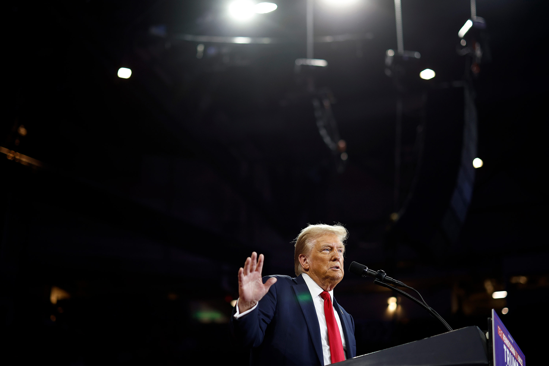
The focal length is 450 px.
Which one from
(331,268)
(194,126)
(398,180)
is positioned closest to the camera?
(331,268)

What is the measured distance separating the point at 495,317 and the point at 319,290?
0.75m

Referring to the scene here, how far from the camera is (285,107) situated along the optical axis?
5.76 metres

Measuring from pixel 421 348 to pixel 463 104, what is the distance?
3.73 meters

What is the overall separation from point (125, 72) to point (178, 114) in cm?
121

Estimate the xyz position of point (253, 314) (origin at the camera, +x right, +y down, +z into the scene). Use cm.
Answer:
(-7, 44, 152)

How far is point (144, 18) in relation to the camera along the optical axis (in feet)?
13.3

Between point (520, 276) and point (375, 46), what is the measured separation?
5075mm

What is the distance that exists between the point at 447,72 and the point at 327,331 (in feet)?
12.1

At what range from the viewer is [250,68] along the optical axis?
591 centimetres

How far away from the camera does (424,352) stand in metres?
1.20

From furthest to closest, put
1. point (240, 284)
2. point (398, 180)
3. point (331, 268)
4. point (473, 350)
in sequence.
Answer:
point (398, 180)
point (331, 268)
point (240, 284)
point (473, 350)

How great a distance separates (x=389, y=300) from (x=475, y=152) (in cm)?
501

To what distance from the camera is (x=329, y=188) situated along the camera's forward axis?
29.7ft

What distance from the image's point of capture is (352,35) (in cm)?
544

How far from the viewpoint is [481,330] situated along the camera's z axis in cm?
121

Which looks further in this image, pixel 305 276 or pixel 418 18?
pixel 418 18

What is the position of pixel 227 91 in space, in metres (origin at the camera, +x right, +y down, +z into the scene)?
(-0.69, -1.33, 6.53)

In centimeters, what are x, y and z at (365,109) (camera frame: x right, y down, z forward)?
(126, -102, 623)

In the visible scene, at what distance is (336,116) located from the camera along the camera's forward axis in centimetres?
639

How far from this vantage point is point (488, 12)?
201 inches

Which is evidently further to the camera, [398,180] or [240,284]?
[398,180]

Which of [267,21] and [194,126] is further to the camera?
[194,126]
